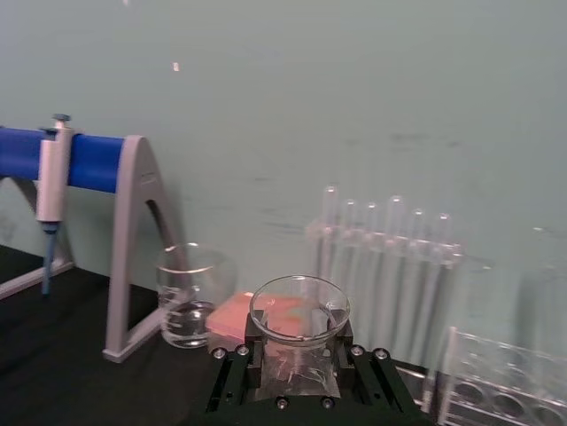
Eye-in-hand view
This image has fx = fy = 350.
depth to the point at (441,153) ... 0.37 m
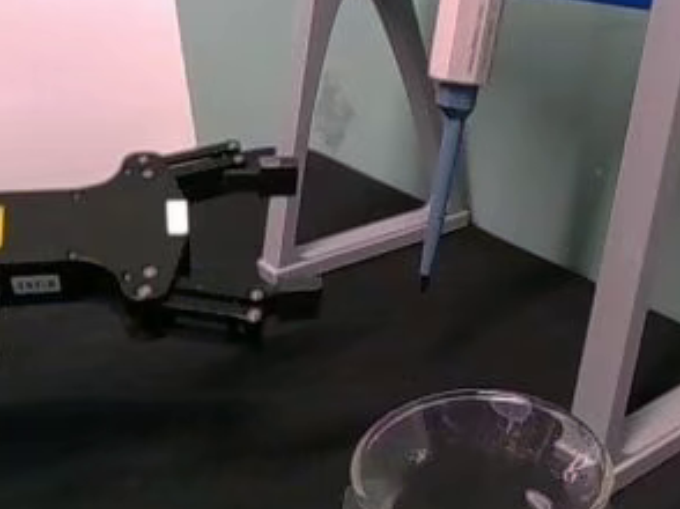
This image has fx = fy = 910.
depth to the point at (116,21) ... 1.06 m
